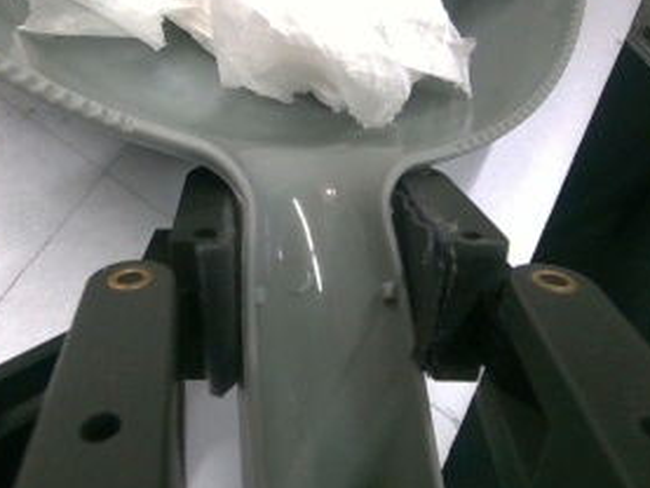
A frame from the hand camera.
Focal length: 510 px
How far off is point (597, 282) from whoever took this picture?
roughly 11.0 in

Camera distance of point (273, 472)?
roughly 2.8 in

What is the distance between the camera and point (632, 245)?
roughly 11.2 in

